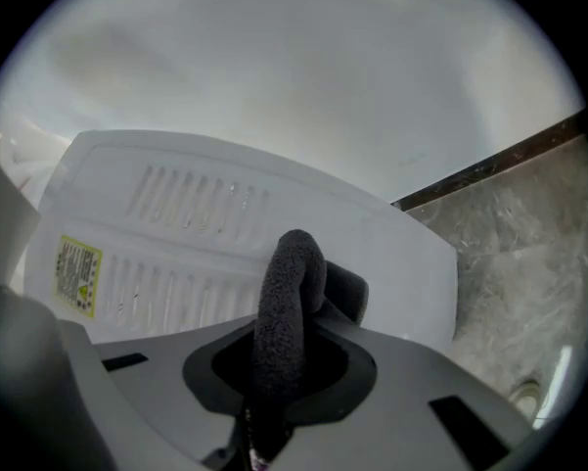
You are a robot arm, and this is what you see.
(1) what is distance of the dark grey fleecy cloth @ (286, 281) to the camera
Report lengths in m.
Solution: Around 0.084 m
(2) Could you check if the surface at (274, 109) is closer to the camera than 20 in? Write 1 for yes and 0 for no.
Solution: 1
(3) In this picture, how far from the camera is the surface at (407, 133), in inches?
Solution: Around 9.1 in
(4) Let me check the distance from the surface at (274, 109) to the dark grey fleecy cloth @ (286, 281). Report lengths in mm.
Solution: Around 324 mm
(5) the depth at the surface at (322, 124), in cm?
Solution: Around 26.6 cm
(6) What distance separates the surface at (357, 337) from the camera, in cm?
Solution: Around 6.9 cm
